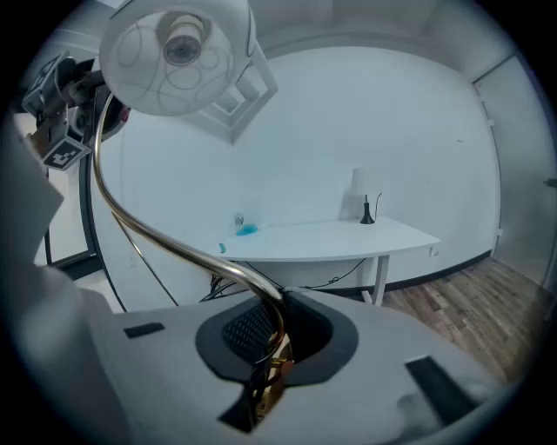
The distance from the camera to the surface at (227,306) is 7cm.
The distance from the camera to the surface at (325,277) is 107cm.
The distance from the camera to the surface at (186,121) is 63cm.
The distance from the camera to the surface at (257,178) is 111cm.
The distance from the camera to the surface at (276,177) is 106cm.
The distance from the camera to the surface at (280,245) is 65cm.
